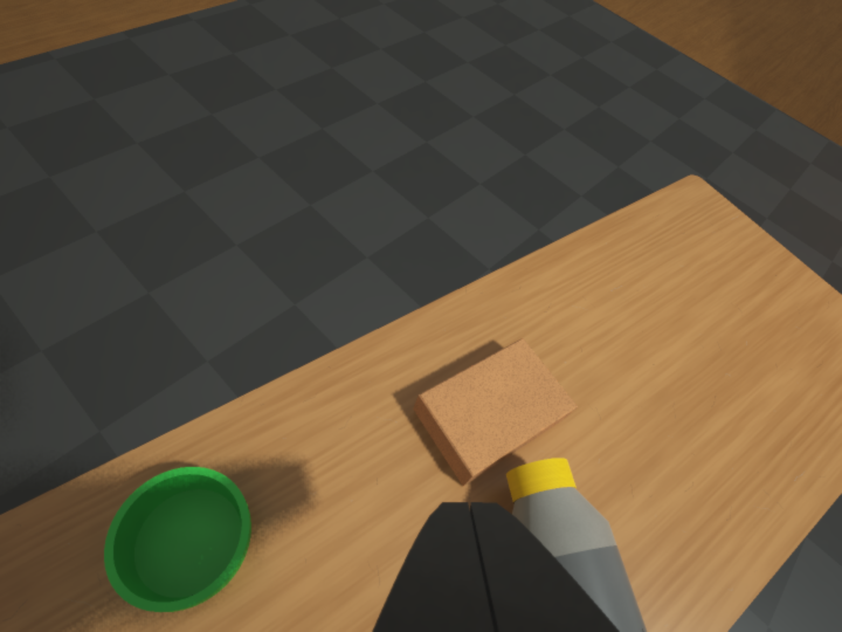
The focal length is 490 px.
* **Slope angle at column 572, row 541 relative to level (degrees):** 11
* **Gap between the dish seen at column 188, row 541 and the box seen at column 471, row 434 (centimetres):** 9.3
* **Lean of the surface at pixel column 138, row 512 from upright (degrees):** 8
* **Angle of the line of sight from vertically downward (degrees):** 34
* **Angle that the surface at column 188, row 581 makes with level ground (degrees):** 0
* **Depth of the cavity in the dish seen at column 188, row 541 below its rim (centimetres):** 1.7
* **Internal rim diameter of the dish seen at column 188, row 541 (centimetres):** 4.8
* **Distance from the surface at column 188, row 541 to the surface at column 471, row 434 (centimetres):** 13.6
